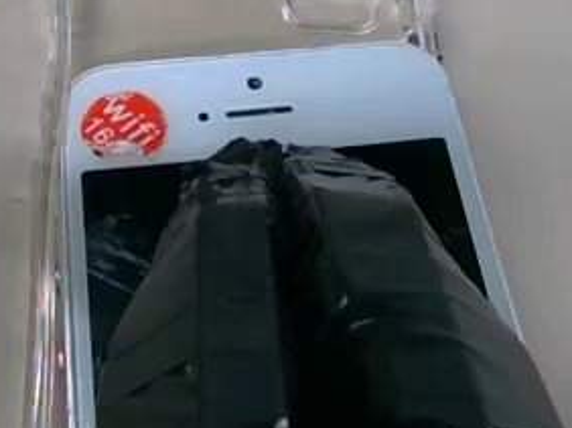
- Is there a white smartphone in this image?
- yes
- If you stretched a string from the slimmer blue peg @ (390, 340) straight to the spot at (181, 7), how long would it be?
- no slimmer blue peg in this image
